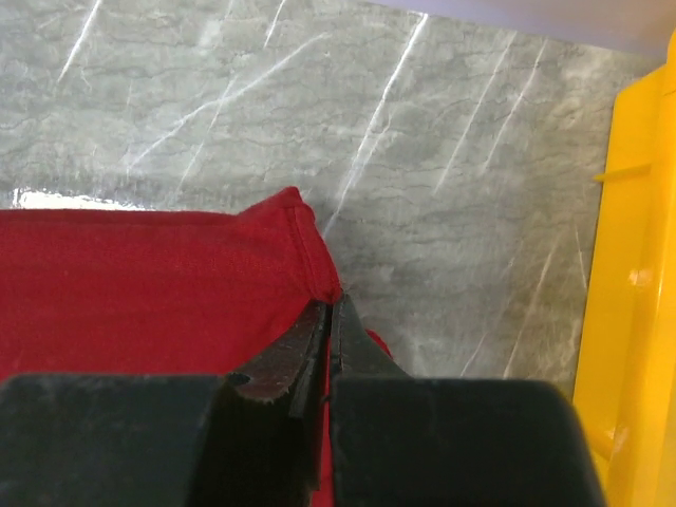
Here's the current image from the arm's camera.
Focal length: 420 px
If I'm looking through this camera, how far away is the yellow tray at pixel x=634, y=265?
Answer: That's 17.7 centimeters.
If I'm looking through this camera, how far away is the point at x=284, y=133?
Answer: That's 20.6 centimeters.
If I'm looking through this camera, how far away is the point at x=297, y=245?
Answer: That's 20.4 centimeters.
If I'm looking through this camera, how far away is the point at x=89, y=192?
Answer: That's 20.2 centimeters.
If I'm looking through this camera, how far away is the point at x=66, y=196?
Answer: That's 20.2 centimeters.
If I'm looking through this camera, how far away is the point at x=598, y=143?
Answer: That's 21.4 centimeters.
